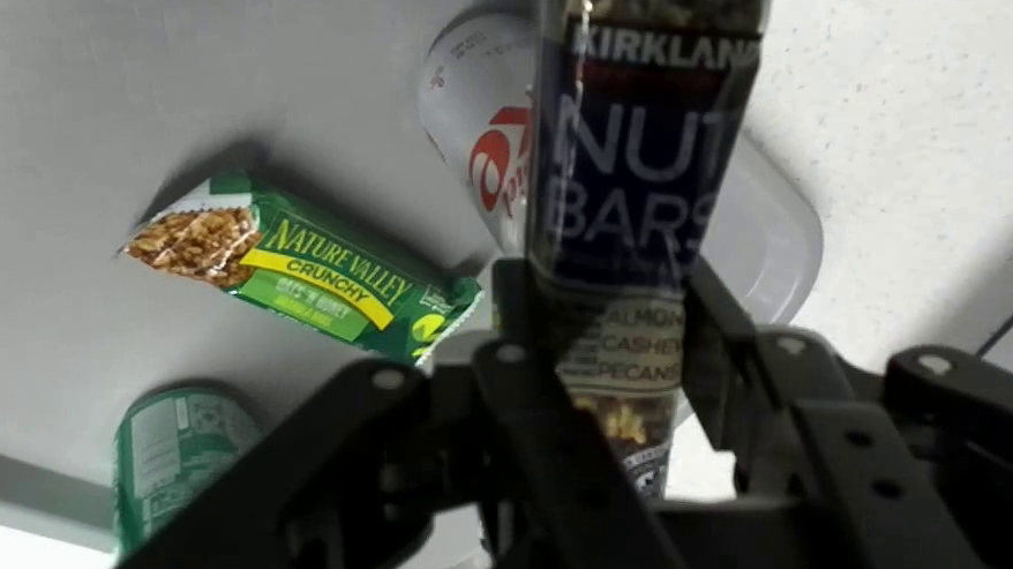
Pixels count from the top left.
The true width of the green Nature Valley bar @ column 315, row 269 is 1.7 in.
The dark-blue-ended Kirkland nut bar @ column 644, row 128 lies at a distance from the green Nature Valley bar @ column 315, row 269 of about 7.7 in.
